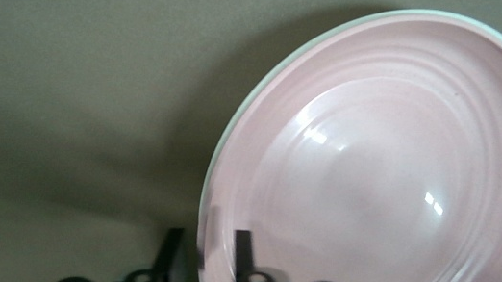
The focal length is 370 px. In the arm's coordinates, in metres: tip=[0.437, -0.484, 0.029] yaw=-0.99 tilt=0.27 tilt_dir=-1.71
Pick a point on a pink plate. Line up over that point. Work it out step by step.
Pink plate: pixel (376, 164)
Going straight down, the gripper lands at: (207, 257)
Gap right in the picture ≈ 0.092 m
Gap up in the picture ≈ 0.031 m
Picture right, in the arm's axes = (cos(yaw), sin(yaw)) = (cos(-0.99), sin(-0.99)) = (0.549, -0.836)
Picture up, in the arm's axes = (-sin(yaw), cos(yaw)) = (0.836, 0.549)
Move = gap right × picture right + gap up × picture up = 0.092 × (0.549, -0.836) + 0.031 × (0.836, 0.549) = (0.076, -0.060) m
Goal = tip + move = (0.437, -0.484) + (0.076, -0.060) = (0.513, -0.544) m
Distance to move = √(0.076² + (-0.060)²) = 0.097 m
Lined up to begin with (within 0.02 m)? 0.097 ≥ 0.02, so no
